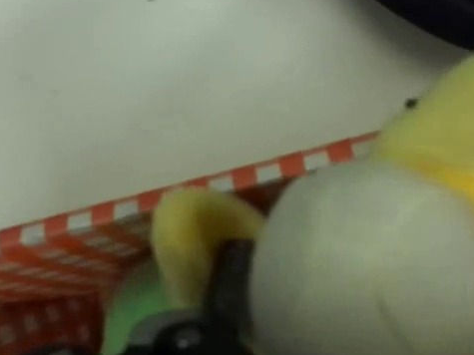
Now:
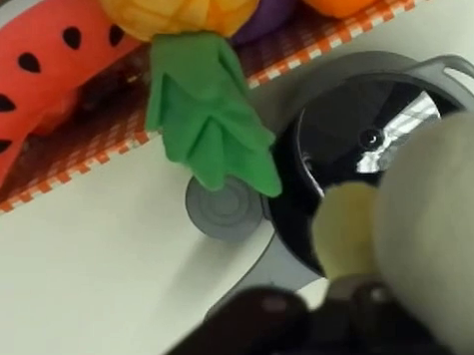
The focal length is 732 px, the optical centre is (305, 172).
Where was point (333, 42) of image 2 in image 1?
out of view
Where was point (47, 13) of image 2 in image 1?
out of view
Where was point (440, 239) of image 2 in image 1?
moved
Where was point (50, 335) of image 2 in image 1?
out of view
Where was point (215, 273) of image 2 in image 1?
out of view
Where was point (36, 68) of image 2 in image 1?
out of view
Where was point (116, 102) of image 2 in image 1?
out of view
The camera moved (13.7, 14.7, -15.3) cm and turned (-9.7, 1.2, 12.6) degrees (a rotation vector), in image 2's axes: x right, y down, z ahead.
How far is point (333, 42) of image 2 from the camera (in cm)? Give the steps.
Same point in image 1: out of view, so can't triangulate
Depth by eye ~ 33.8 cm
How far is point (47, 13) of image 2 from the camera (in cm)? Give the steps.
Same point in image 1: out of view, so can't triangulate
Depth by eye ~ 32.6 cm
